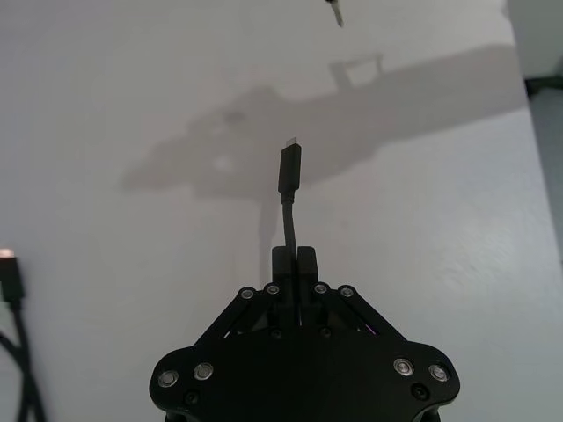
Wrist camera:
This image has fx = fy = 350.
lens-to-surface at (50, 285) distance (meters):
0.213
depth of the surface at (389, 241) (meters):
0.204
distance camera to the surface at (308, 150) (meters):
0.238
